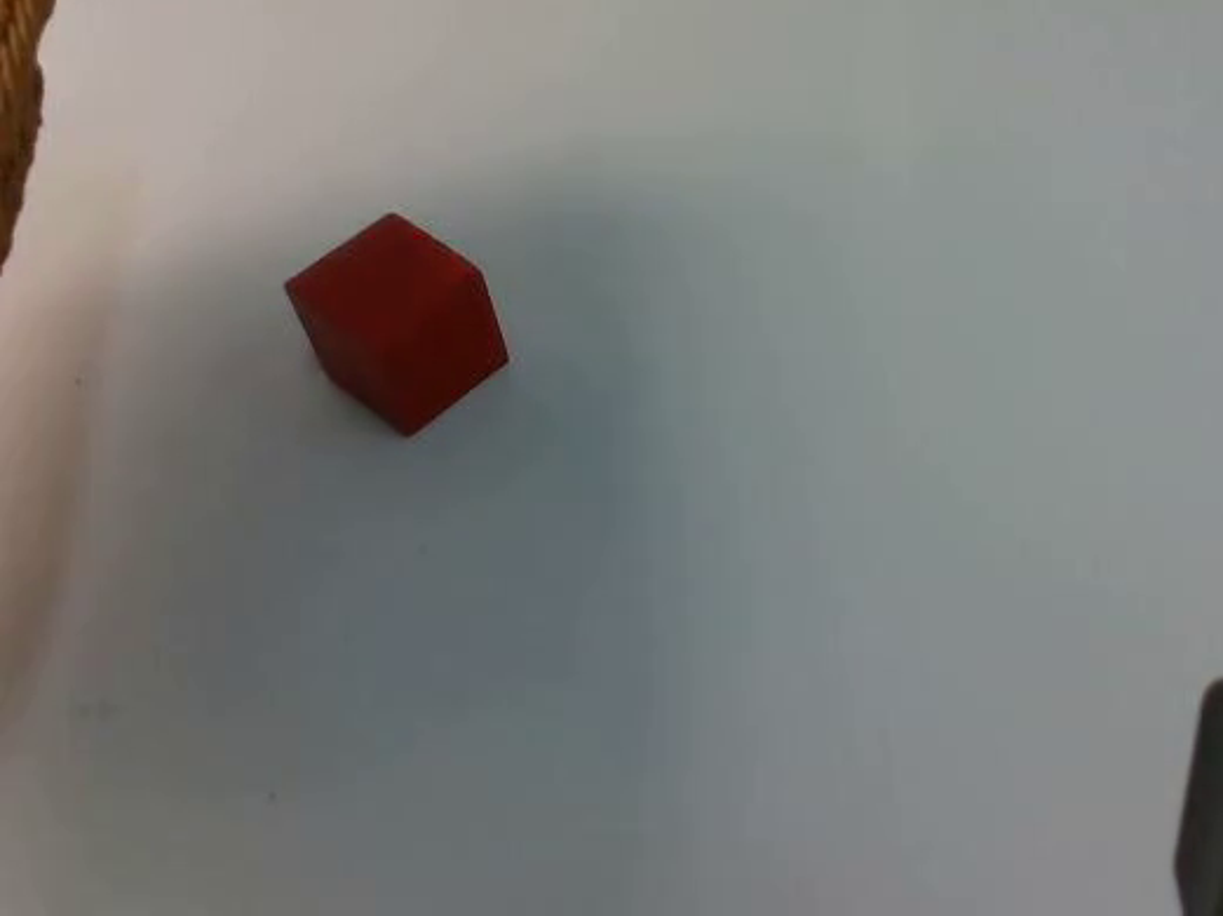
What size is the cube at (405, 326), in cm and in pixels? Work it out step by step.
Actual size ≈ 6.8 cm
Opposite edges: (346, 242), (457, 399)
Apparent size = √((457 - 346)² + (399 - 242)²) = 192 px
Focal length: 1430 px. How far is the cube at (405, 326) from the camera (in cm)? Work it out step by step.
Depth = focal length × actual size / apparent size = 1430 × 6.8 / 192 = 50.6 cm
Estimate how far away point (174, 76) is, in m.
0.675
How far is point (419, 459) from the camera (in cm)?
51.1
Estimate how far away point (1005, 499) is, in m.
0.479
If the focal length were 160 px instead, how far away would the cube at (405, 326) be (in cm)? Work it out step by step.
Depth = focal length × actual size / apparent size = 160 × 6.8 / 192 = 5.7 cm
